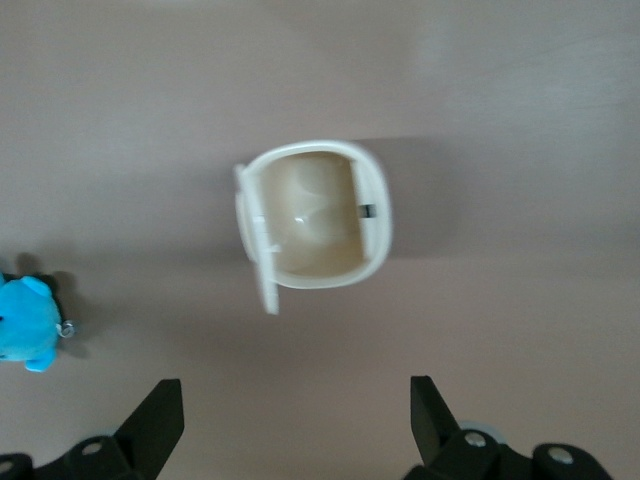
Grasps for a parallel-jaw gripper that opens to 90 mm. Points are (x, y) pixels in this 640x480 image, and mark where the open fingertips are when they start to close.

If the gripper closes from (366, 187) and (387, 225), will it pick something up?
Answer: No

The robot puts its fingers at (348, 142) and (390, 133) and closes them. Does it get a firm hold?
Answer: No

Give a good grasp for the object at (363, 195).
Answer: [[355, 209], [399, 204]]

